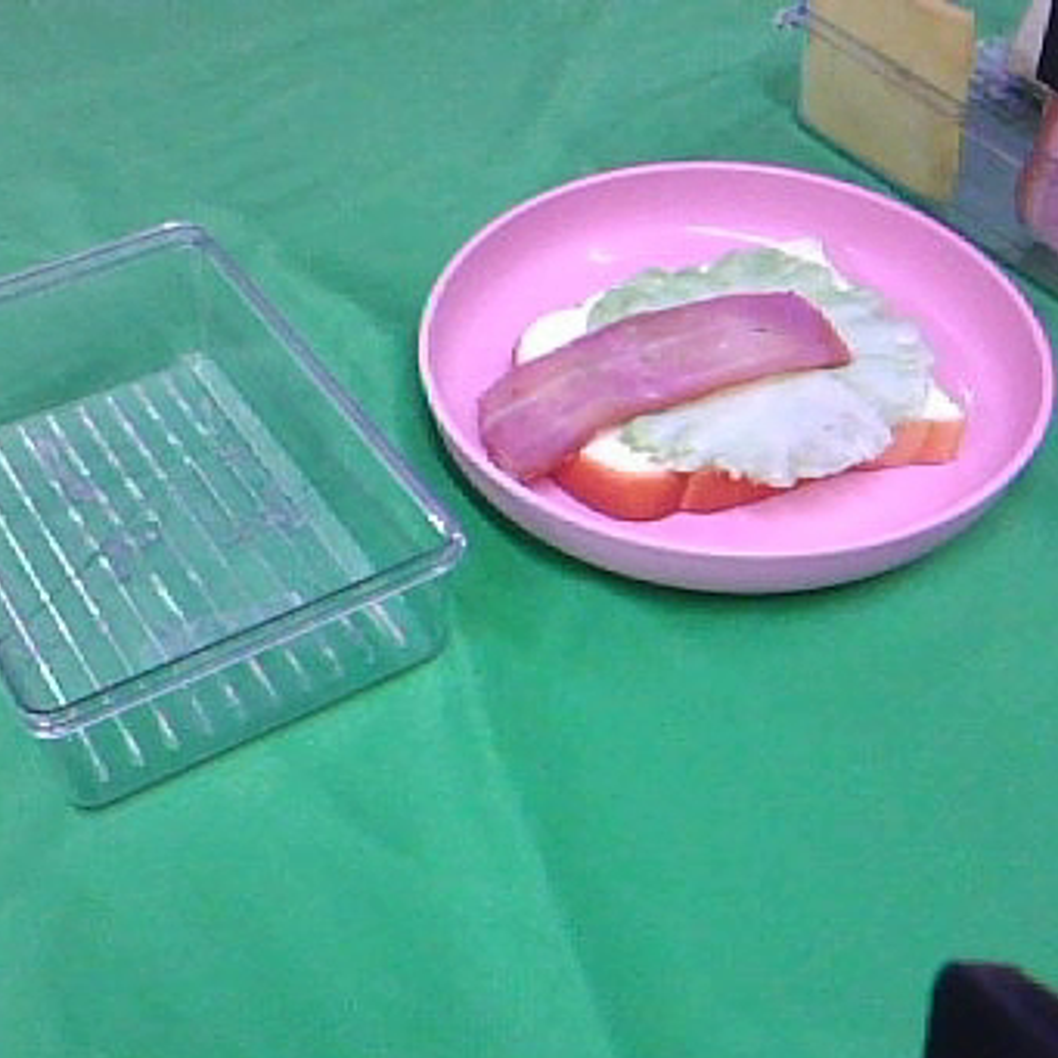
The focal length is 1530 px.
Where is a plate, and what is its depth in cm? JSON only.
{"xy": [584, 234], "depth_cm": 58.3}
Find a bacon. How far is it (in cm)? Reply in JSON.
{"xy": [656, 358], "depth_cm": 50.9}
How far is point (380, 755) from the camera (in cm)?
44.7
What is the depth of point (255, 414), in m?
0.55
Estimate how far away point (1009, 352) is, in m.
0.53
